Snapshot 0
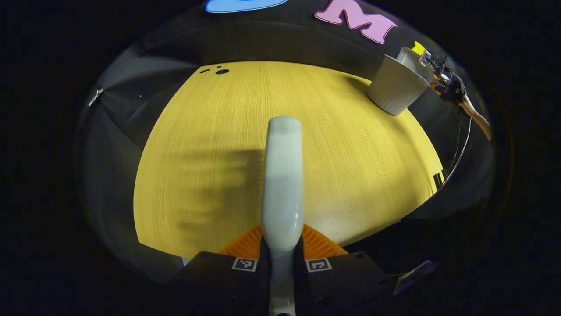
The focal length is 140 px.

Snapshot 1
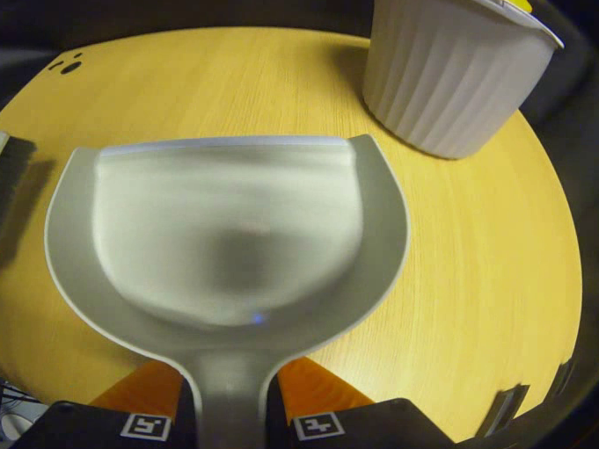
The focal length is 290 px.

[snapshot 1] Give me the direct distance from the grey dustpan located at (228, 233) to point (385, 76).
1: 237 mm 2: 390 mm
1
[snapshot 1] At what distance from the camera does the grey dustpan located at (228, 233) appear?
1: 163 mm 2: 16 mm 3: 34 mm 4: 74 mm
1
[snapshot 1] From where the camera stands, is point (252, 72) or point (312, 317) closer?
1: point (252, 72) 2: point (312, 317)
2
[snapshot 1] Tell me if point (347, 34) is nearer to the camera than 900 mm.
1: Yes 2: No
1
